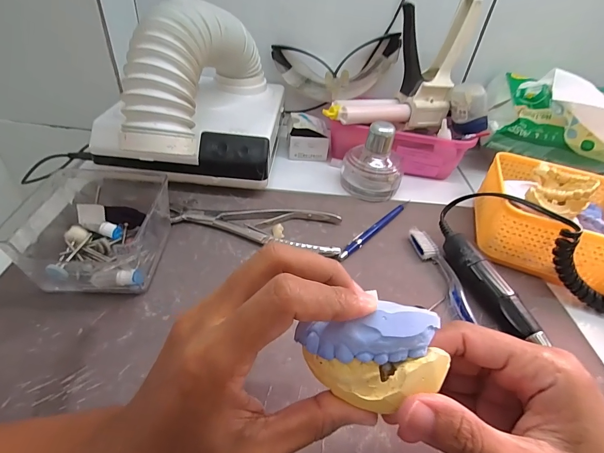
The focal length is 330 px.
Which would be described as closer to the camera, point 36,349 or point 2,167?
point 36,349

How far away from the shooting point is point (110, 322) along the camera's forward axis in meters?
0.25

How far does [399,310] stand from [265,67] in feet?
1.32

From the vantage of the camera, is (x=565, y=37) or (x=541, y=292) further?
(x=565, y=37)

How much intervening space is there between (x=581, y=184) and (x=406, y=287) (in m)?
0.21

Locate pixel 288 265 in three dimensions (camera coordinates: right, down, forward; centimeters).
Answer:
(-0.6, 1.8, 15.0)

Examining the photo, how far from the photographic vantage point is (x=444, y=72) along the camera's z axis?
1.390ft

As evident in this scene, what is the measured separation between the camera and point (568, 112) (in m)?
0.42

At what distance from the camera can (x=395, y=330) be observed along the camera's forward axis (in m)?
0.15

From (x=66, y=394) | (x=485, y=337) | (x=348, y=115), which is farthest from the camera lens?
(x=348, y=115)

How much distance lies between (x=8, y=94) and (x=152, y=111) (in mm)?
403

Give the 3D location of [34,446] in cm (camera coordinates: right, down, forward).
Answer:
(-12.5, 10.2, 15.6)

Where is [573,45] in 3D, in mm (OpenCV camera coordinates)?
(424, -283, 521)

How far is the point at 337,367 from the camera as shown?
15.1 cm

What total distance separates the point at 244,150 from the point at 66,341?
22.9cm

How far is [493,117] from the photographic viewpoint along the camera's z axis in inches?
17.50

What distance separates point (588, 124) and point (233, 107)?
1.418ft

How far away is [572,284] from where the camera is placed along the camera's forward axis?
0.986 ft

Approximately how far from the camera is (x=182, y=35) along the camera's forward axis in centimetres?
27.6

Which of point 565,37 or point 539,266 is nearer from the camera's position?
point 539,266

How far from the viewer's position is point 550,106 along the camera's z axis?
0.41 meters

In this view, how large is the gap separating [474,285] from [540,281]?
3.44 inches

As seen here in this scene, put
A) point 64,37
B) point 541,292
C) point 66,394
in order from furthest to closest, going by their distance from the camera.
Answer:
point 64,37 > point 541,292 > point 66,394
